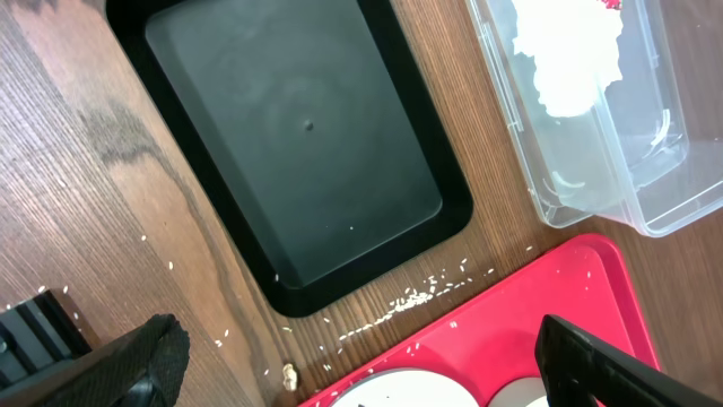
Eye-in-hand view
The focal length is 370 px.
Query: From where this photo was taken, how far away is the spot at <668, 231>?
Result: 27.4cm.
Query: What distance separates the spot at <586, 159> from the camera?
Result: 30.2cm.
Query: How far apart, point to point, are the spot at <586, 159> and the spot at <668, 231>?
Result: 7.8cm.
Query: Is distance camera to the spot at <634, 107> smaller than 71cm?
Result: Yes.
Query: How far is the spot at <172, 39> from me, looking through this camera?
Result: 28.2cm.
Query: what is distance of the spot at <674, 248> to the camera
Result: 41.7cm.
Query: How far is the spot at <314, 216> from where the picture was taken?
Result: 32.2cm.
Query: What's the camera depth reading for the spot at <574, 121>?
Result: 29.8cm.
